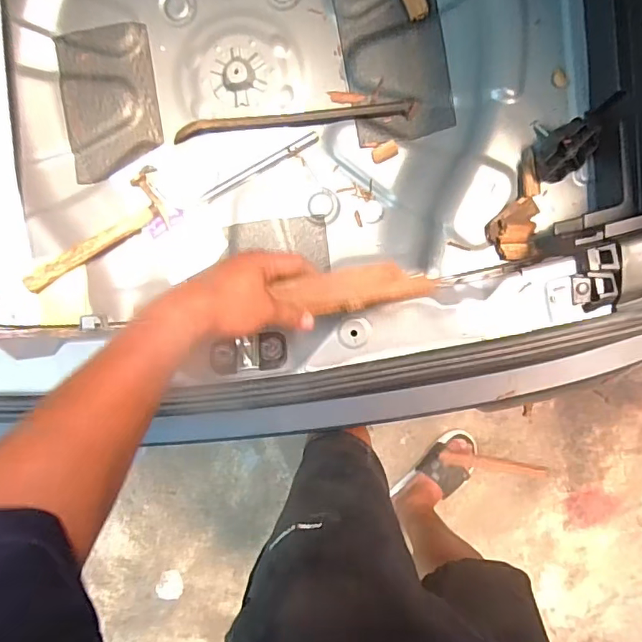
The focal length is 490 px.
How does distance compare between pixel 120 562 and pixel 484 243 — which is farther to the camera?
pixel 120 562

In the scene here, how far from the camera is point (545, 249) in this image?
0.700m

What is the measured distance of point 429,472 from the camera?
118.0 cm

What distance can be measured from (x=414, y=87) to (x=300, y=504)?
2.040 feet

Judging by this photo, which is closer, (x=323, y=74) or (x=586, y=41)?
(x=586, y=41)

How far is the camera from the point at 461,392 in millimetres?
624

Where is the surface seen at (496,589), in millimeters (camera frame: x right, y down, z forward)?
(247, 378, 689)

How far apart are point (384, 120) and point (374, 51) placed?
10.0 centimetres

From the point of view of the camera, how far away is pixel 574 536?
4.005 feet

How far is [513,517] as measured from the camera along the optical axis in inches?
48.05

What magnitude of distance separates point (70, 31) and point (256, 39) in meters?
0.279

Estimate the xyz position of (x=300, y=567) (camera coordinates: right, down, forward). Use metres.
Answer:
(-0.022, 0.265, 0.522)

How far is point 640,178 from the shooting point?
1.962 ft

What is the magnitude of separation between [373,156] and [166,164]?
0.320 m

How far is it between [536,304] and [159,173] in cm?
57.5

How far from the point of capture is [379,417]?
25.23 inches

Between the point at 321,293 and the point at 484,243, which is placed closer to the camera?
the point at 321,293

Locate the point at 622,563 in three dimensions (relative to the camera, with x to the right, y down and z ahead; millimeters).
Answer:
(742, 596, 1207)

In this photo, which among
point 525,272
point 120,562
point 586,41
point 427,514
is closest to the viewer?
point 525,272

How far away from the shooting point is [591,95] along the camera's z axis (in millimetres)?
649

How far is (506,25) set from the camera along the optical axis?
663 millimetres

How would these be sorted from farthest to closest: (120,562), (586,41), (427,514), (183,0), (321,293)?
(120,562) → (427,514) → (183,0) → (586,41) → (321,293)

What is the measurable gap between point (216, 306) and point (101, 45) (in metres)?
0.578
